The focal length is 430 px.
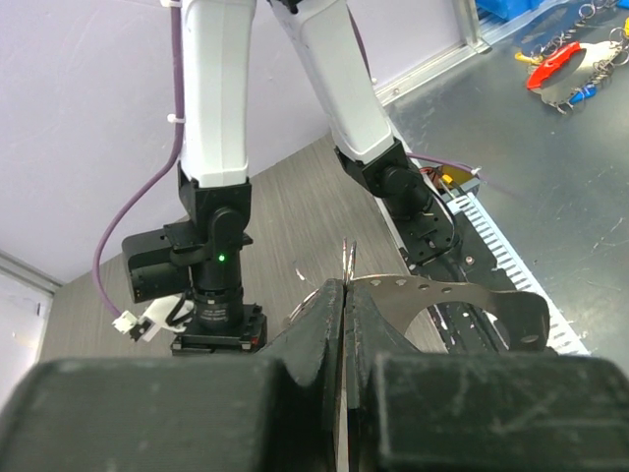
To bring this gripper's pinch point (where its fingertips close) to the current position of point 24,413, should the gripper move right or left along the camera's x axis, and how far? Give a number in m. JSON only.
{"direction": "left", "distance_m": 0.032}

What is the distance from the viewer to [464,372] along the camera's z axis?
33 millimetres

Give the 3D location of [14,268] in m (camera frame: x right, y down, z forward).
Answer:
(-0.610, 0.067, 0.911)

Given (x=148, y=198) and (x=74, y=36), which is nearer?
(x=74, y=36)

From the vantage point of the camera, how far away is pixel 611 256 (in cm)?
44.7

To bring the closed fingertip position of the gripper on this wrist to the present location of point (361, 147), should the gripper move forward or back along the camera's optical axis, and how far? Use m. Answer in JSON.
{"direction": "forward", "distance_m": 0.335}

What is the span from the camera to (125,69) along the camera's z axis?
705mm

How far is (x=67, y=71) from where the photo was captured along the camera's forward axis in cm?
69.0

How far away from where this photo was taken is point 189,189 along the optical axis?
41.8 centimetres

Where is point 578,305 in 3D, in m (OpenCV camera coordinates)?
(0.286, 0.075, 0.436)

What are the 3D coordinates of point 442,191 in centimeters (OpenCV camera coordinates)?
(19.0, -6.6, 61.4)

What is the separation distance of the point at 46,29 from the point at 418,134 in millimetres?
579

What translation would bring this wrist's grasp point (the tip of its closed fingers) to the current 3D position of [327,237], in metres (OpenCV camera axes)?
(0.012, -0.016, 0.522)

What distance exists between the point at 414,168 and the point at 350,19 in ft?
0.676

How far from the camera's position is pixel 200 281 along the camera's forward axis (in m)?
0.465

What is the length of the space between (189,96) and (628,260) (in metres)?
0.479

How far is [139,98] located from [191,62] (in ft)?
1.429

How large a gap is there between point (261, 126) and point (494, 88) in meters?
0.423

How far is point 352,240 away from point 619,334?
36.1 centimetres

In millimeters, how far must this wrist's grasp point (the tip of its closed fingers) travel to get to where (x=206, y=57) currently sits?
284

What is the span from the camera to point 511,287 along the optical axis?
484 mm

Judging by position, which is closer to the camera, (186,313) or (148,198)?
(186,313)

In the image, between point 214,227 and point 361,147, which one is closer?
point 214,227

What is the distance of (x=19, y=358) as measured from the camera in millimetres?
848

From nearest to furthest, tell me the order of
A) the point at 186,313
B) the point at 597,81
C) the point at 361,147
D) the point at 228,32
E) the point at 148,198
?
the point at 228,32, the point at 361,147, the point at 186,313, the point at 597,81, the point at 148,198

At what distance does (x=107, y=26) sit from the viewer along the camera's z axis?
658mm

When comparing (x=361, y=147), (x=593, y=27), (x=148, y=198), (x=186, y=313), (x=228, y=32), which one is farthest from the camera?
(x=148, y=198)
